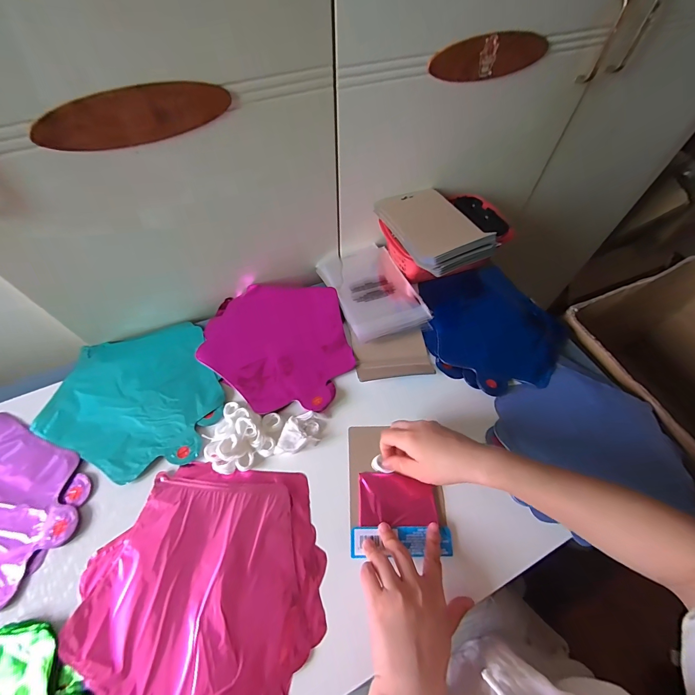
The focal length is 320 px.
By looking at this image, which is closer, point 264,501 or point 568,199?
point 264,501

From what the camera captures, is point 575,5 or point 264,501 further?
point 575,5

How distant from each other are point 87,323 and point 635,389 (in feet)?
2.914

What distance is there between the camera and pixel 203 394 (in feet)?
1.503

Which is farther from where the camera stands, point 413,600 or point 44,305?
point 44,305

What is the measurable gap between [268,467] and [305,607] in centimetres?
15.3

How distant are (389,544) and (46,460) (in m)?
0.445

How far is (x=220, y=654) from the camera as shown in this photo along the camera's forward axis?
1.016ft

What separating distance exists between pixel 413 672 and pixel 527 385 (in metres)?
0.364

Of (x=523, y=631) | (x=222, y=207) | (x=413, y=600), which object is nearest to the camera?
(x=413, y=600)

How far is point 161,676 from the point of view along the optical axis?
0.994ft

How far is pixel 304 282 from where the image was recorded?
1.956 feet

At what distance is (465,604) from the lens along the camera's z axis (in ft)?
1.097

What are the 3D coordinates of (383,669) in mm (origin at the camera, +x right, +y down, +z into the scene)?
(30, 270, 267)

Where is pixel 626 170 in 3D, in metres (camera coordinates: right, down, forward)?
(0.756, -0.481, 0.863)

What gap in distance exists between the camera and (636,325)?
3.000ft

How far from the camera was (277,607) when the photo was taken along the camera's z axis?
33.1 centimetres

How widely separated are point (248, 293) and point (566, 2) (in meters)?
0.668

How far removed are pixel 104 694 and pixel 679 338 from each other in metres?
1.251

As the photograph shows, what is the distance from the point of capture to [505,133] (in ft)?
2.058

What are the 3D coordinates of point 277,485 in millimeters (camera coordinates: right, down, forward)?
(-87, 172, 396)

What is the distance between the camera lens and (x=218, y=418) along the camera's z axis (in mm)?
443

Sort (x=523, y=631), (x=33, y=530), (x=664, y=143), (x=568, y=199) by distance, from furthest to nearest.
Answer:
1. (x=568, y=199)
2. (x=664, y=143)
3. (x=523, y=631)
4. (x=33, y=530)
